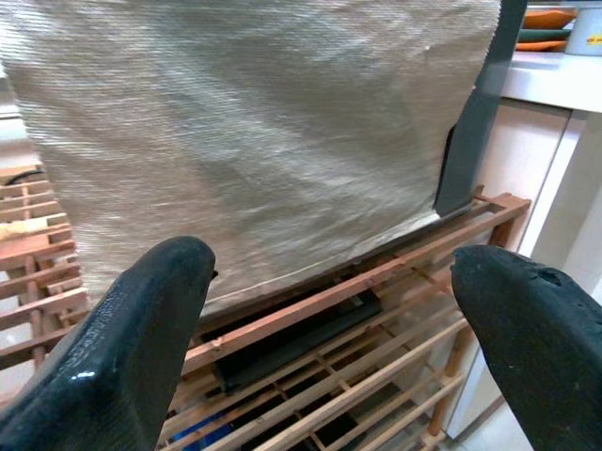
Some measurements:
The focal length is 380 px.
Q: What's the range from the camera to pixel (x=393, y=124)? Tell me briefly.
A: Roughly 11.9 in from the viewpoint.
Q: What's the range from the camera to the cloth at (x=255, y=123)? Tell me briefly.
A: Roughly 9.3 in from the viewpoint.
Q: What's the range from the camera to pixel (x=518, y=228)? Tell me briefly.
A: Roughly 20.7 in from the viewpoint.
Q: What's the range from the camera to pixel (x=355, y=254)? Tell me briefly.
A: Roughly 13.6 in from the viewpoint.
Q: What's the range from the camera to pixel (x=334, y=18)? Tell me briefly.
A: Roughly 9.0 in from the viewpoint.
